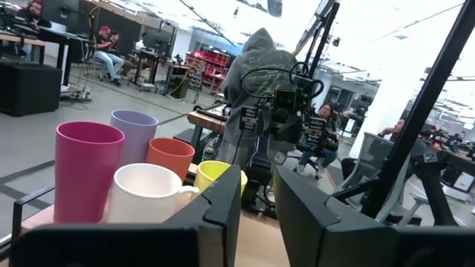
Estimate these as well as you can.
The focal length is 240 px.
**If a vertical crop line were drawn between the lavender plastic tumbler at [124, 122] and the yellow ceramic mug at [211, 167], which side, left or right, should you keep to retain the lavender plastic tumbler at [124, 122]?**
left

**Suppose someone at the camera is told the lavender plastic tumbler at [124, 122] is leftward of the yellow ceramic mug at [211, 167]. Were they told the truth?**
yes

